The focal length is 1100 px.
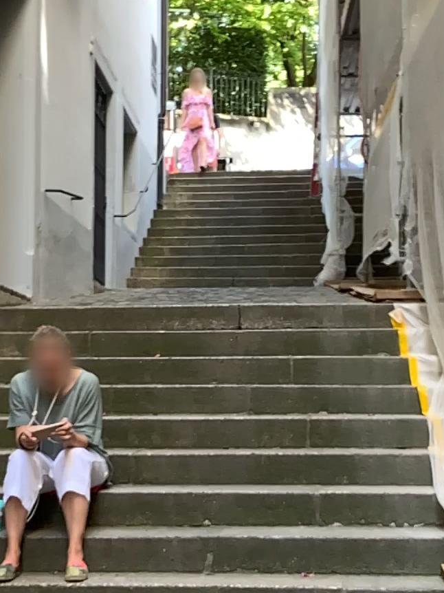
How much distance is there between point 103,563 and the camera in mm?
4828

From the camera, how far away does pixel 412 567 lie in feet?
15.8

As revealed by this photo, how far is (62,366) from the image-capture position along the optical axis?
4764 mm

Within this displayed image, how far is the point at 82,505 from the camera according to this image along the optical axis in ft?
15.8
